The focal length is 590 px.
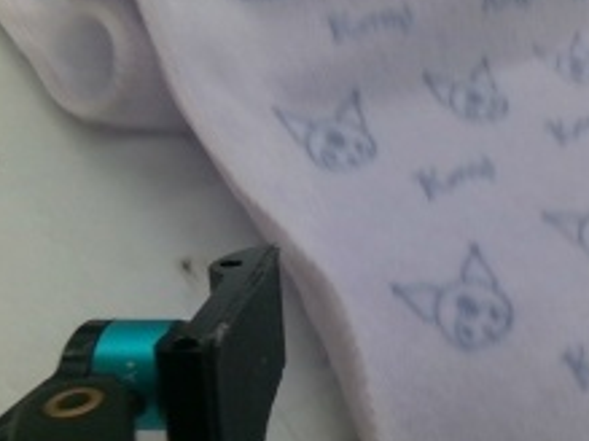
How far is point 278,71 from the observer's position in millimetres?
170

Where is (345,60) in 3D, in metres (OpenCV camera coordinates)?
(0.016, -0.048, 0.179)

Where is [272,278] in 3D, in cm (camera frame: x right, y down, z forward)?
(-0.3, 0.9, 9.3)

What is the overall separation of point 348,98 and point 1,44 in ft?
0.325

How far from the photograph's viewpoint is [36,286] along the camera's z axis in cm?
13.4

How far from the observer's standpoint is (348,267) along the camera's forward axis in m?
0.139

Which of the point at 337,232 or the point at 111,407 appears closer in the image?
the point at 111,407

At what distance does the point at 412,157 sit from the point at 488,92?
0.048m

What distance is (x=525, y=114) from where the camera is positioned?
7.53 inches

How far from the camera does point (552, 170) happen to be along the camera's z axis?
17.5 centimetres

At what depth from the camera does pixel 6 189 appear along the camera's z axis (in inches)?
5.91

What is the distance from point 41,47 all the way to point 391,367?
13.6 cm

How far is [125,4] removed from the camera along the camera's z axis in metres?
0.157

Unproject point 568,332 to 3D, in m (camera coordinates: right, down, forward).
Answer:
(0.069, 0.028, 0.138)

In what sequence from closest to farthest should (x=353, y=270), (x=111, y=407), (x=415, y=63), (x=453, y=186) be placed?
(x=111, y=407), (x=353, y=270), (x=453, y=186), (x=415, y=63)

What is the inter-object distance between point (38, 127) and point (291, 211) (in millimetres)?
75

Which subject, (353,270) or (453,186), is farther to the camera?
(453,186)

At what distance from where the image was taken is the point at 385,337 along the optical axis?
0.133m

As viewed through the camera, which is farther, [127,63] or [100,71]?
[100,71]

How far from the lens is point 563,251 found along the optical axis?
0.155m

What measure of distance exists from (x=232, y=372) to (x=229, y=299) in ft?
0.038

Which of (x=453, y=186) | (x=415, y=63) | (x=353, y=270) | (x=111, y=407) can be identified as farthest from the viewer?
(x=415, y=63)

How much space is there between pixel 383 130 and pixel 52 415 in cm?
13.2
